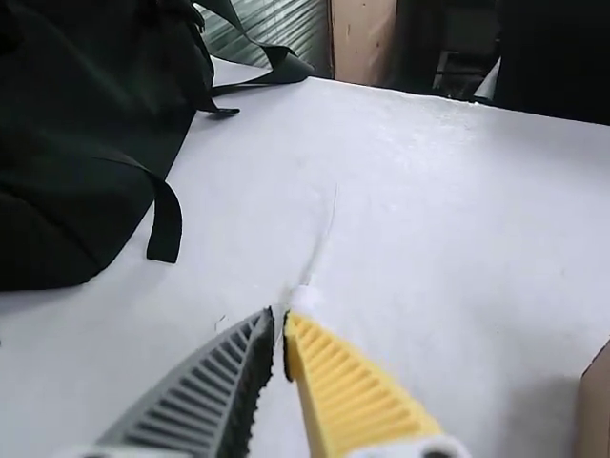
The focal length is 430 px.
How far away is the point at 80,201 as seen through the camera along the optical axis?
0.29 meters

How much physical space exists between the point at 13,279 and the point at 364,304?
9.52 inches

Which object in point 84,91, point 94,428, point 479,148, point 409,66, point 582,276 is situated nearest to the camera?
point 94,428

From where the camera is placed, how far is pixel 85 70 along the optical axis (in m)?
0.34

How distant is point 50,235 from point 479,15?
1.47m

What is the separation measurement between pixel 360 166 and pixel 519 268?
0.15 meters

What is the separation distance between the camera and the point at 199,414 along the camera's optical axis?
0.280 ft

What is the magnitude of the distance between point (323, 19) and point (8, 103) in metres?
0.76

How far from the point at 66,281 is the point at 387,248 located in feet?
0.75

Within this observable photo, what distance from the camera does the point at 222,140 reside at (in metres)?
0.42

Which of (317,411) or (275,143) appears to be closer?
(317,411)

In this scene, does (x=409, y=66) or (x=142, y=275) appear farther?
(x=409, y=66)

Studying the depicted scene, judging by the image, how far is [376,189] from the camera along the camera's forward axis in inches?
14.27

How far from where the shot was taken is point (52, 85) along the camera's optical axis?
31.0 centimetres

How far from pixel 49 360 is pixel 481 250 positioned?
29.7 centimetres

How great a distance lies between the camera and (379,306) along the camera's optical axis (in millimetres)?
283

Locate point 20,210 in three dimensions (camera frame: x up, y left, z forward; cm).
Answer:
(1.2, 18.0, 27.1)

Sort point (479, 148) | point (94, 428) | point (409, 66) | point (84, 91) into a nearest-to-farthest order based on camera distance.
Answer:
point (94, 428) → point (84, 91) → point (479, 148) → point (409, 66)

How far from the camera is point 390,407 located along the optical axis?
0.09m

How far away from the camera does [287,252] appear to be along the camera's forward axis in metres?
0.32

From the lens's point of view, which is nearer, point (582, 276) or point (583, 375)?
point (583, 375)

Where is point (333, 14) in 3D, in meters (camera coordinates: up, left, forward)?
(0.438, -0.055, 0.883)

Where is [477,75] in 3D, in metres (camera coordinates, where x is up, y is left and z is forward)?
(0.530, -0.591, 1.494)
